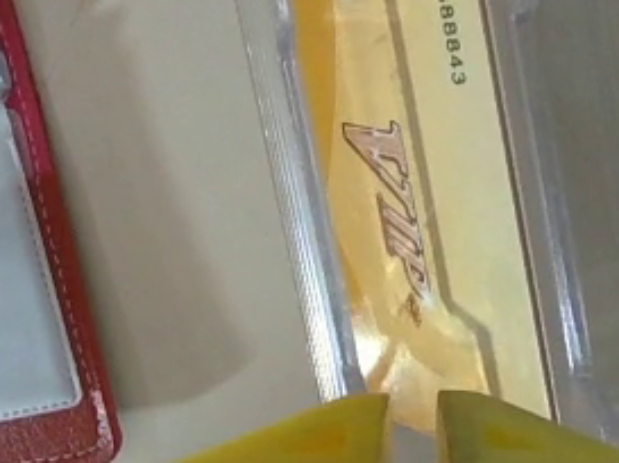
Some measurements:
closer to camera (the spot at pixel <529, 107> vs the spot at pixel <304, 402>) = The spot at pixel <529, 107>
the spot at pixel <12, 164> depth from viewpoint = 0.18 meters
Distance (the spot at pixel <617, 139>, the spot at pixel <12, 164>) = 0.12 meters
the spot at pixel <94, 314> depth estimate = 0.19 meters
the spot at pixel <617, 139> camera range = 0.16 meters
